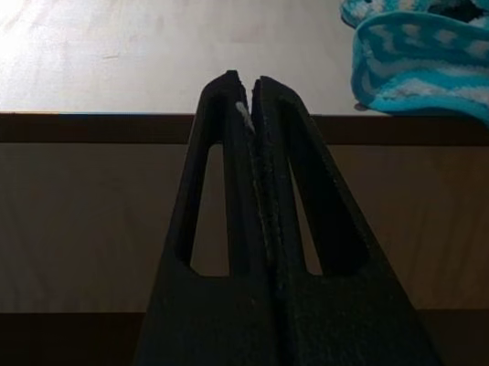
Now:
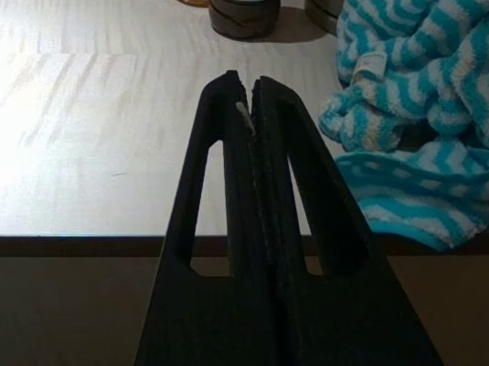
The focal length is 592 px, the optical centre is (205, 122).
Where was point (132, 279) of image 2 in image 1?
[125, 178]
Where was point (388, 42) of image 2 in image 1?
out of view
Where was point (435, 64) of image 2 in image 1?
out of view
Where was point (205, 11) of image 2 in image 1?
out of view
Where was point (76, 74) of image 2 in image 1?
out of view
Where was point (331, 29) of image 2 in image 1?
out of view
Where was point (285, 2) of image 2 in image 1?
out of view
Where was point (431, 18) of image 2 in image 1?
out of view
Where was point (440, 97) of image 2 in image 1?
out of view
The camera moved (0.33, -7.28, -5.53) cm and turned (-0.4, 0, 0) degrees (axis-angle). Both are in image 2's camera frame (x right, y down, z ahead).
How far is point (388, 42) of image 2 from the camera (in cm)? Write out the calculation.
In image 1: out of view, so can't triangulate
Estimated depth ≈ 41.3 cm
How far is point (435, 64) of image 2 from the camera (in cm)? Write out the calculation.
In image 1: out of view, so can't triangulate
Estimated depth ≈ 37.9 cm
